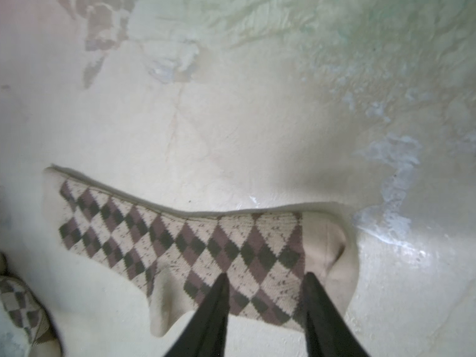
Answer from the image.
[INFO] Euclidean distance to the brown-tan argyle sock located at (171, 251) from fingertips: 12 centimetres
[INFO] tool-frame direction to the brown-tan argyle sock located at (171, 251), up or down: down
